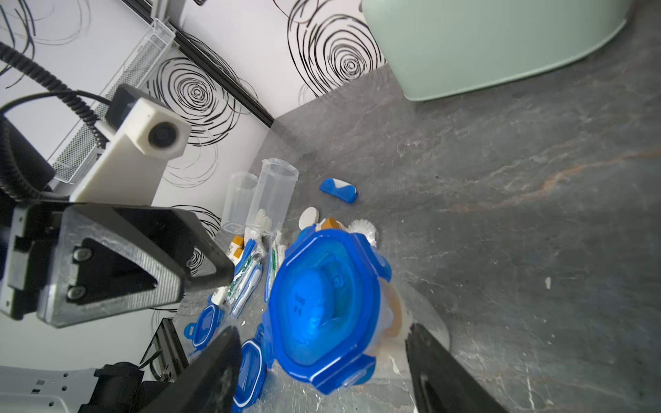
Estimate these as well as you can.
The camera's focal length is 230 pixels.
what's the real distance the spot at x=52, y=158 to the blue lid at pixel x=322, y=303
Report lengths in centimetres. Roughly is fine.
They're about 76 centimetres apart.
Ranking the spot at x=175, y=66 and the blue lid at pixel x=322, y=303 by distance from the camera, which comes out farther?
The spot at x=175, y=66 is more distant.
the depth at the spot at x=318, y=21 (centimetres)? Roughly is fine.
Around 53 centimetres.
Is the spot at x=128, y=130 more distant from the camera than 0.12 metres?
yes
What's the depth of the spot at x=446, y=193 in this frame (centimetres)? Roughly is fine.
Roughly 28 centimetres.
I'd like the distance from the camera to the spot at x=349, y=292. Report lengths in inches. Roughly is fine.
Somewhere near 5 inches.
